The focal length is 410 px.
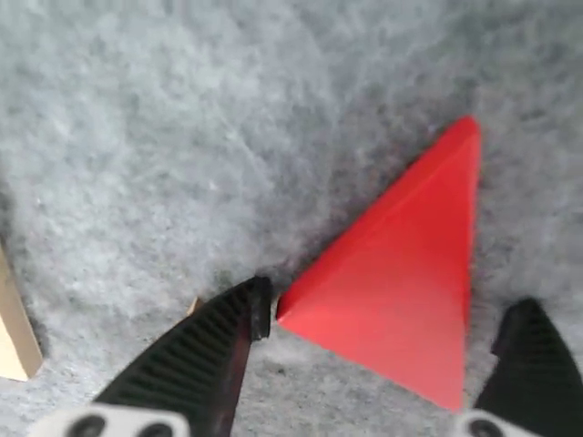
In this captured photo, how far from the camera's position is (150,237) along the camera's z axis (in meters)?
0.110

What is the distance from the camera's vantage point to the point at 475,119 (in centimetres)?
7.9

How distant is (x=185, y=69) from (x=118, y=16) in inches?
0.57

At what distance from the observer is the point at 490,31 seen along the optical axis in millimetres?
70

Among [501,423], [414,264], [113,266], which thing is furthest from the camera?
[113,266]

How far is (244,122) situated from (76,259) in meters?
0.070

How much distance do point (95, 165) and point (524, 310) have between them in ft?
0.360

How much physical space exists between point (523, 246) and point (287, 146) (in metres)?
0.059

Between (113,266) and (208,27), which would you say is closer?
(208,27)

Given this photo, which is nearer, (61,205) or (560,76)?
(560,76)

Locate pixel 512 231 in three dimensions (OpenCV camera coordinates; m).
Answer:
(0.048, 0.003, 0.094)

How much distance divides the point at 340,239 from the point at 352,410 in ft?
0.266

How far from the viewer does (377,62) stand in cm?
7.5

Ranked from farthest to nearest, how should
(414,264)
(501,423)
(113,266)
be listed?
(113,266) > (414,264) > (501,423)

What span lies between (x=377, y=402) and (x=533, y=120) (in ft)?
0.353

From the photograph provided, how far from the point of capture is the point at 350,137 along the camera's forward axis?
0.279 feet

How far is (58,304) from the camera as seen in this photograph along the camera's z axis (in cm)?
13.3

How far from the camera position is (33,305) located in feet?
0.445

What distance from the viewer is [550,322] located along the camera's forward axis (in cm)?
9.8

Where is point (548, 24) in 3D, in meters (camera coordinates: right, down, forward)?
(0.041, -0.032, 0.068)

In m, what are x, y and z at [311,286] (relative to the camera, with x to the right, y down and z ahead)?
(0.003, 0.017, 0.104)

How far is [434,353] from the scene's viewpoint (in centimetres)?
11.1
